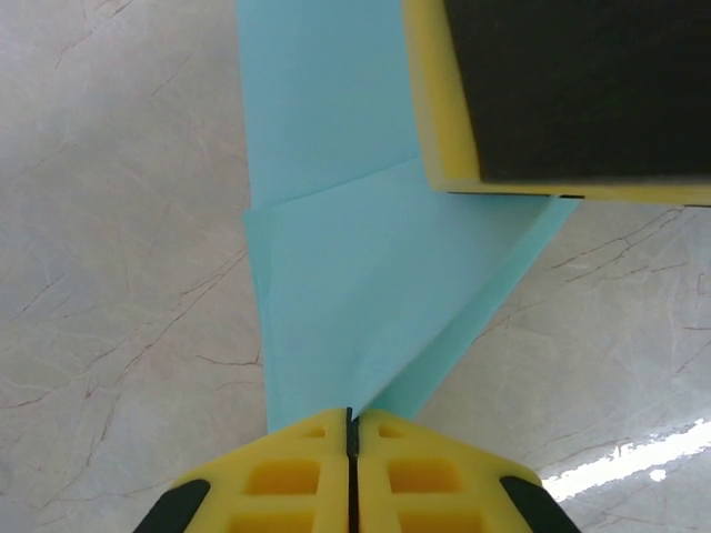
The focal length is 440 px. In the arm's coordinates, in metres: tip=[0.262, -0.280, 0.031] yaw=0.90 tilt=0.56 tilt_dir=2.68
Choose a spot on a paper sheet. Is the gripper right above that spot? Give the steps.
Paper sheet: pixel (367, 289)
Going straight down, the gripper lands at: (361, 414)
Gap right in the image ≈ 0.002 m
Gap up in the image ≈ 0.032 m
Image right, in the arm's axes = (cos(yaw), sin(yaw)) = (cos(0.90), sin(0.90)) = (0.622, 0.783)
Image up, in the arm's axes = (-sin(yaw), cos(yaw)) = (-0.783, 0.622)
Move = gap right × image right + gap up × image up = 0.002 × (0.622, 0.783) + 0.032 × (-0.783, 0.622) = (-0.024, 0.021) m
Goal = tip + move = (0.262, -0.280) + (-0.024, 0.021) = (0.238, -0.259) m
Distance to move = √((-0.024)² + 0.021²) = 0.032 m
Lined up (within 0.02 m)? 0.032 ≥ 0.02, so no
